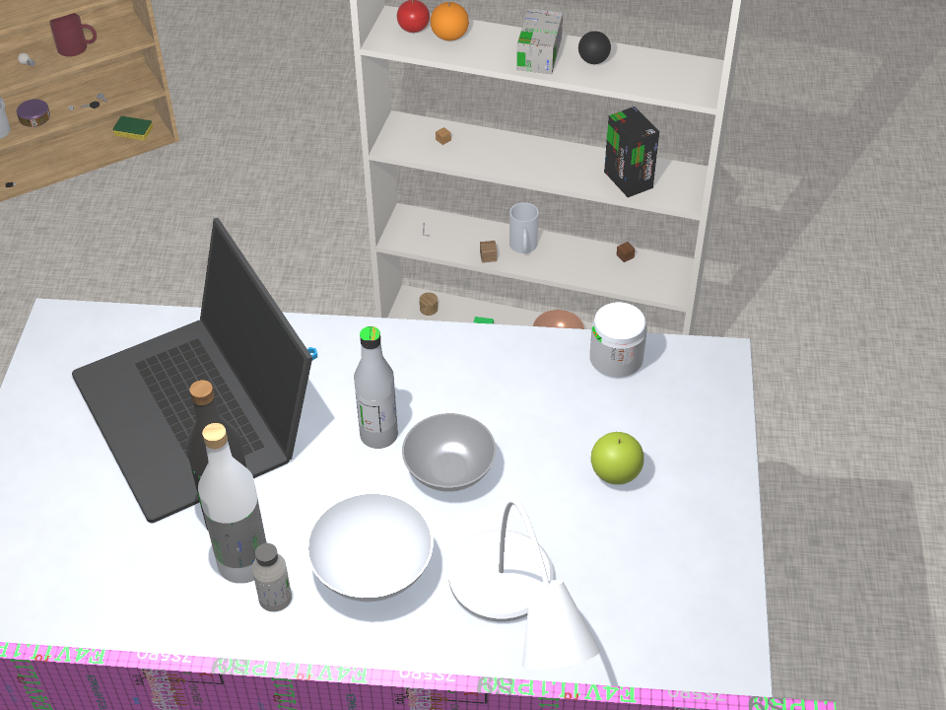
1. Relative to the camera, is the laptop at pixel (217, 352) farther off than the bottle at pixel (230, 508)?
yep
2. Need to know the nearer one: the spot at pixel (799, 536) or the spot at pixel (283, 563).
the spot at pixel (283, 563)
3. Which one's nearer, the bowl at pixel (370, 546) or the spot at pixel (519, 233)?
the bowl at pixel (370, 546)
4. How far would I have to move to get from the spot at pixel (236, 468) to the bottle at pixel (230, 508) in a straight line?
0.2 feet
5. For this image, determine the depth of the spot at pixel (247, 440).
7.3 feet
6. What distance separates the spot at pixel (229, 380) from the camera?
7.5 feet
